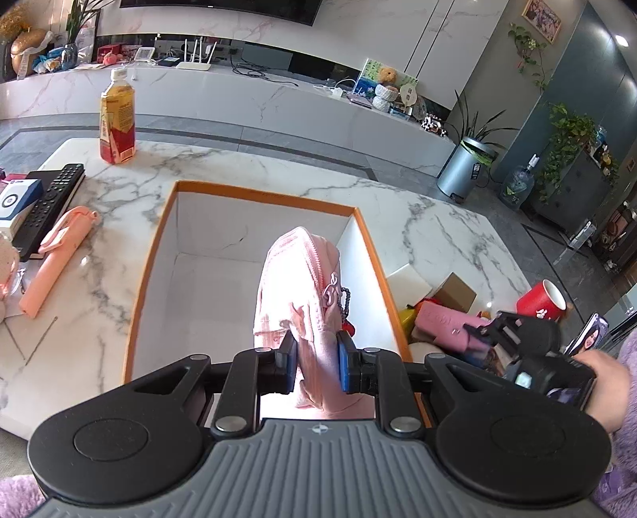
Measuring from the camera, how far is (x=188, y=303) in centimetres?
34.0

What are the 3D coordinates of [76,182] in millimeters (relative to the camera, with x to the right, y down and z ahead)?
(-427, -156, 379)

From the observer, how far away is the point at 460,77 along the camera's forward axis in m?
1.565

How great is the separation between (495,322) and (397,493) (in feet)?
0.989

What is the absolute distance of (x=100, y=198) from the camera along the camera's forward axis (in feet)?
1.300

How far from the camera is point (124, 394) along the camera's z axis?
62mm

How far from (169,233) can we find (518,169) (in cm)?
267.9

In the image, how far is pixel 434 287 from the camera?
1.693 feet

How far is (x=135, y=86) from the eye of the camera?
125.3 centimetres

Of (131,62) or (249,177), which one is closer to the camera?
(249,177)

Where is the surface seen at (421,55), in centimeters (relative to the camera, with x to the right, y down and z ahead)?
(66.1, -138.8, 146.4)

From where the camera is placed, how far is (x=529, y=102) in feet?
5.449

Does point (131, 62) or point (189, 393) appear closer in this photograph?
point (189, 393)

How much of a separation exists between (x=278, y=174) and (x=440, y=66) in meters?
1.732

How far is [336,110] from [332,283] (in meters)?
1.715

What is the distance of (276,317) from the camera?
150mm

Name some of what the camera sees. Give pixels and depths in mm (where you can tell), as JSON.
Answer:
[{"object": "pink zip pouch", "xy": [295, 287], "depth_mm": 149}, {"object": "remote", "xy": [48, 207]}, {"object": "blue-white packet", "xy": [16, 201]}, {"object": "marble table", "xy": [239, 167], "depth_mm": 568}, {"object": "drink bottle", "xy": [116, 120], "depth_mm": 398}, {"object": "red mug", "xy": [544, 301], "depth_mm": 479}]

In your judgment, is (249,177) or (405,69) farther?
(405,69)
